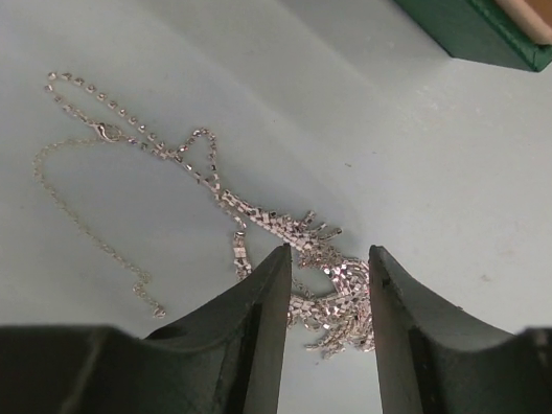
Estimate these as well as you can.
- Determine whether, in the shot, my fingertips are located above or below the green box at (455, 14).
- below
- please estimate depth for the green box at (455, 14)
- roughly 95 millimetres
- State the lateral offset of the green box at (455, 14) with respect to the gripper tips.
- 30 millimetres right
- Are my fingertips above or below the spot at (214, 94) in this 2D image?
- below
